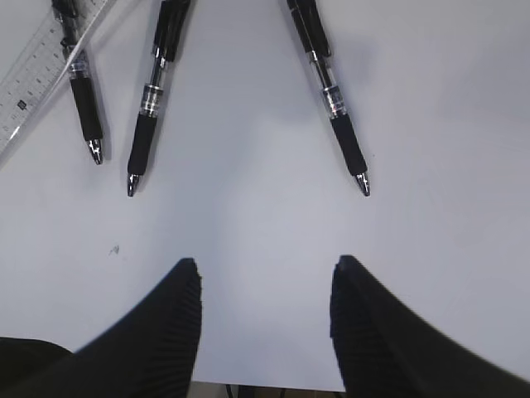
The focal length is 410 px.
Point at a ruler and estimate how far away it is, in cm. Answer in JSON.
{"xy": [36, 74], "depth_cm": 25.4}
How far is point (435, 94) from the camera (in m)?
0.253
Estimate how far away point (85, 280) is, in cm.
28.6
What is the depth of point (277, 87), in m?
0.256
